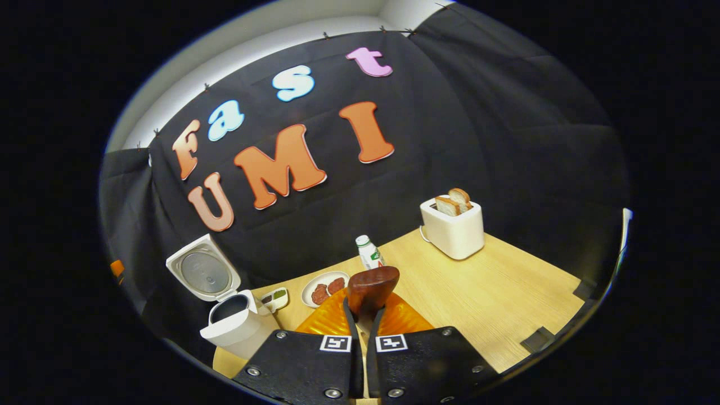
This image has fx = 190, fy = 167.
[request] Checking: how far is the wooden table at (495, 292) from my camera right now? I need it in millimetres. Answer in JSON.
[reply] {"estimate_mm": 283}
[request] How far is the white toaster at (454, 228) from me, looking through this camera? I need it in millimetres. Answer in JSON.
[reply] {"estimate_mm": 412}
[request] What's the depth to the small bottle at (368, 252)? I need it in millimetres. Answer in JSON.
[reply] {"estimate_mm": 463}
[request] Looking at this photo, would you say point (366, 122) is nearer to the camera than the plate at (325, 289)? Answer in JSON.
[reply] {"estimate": false}
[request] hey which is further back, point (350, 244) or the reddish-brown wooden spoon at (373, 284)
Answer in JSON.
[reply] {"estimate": "point (350, 244)"}
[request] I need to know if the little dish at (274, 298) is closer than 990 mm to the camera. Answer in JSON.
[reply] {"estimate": true}
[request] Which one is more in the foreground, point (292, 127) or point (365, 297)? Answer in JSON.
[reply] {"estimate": "point (365, 297)"}
